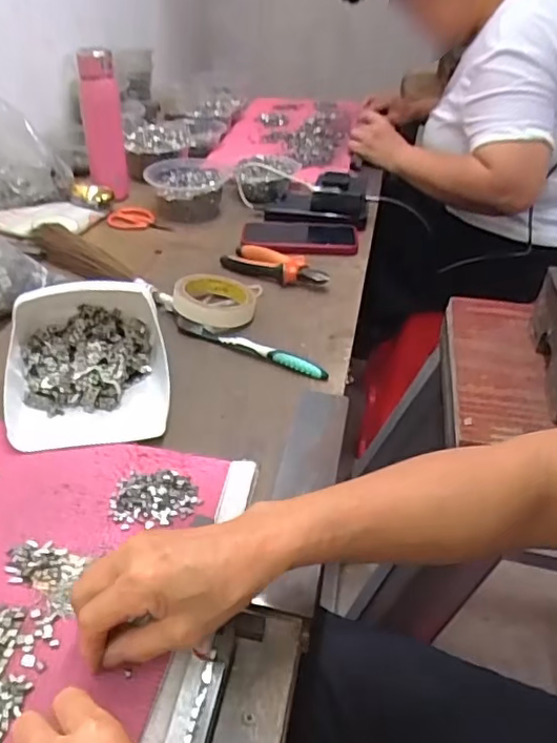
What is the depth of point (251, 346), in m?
0.657
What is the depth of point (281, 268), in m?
0.798
